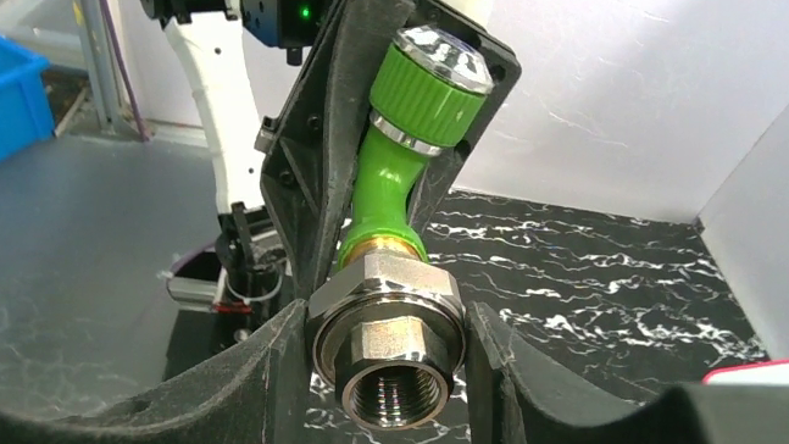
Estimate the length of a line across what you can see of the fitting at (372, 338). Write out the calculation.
Physical span ≈ 3.7 cm
Edge pixels: (310, 341), (463, 336)
Span in the image = √((463 − 310)² + (341 − 336)²) = 153 px
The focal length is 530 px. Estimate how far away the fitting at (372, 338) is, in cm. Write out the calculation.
Distance = focal length × physical span / span in the image = 530 × 3.7 / 153 = 12.8 cm
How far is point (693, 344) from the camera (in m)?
0.767
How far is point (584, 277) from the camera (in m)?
0.810
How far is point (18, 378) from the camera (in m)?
0.519
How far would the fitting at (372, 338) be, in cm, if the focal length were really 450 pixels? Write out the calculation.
Distance = focal length × physical span / span in the image = 450 × 3.7 / 153 = 10.9 cm
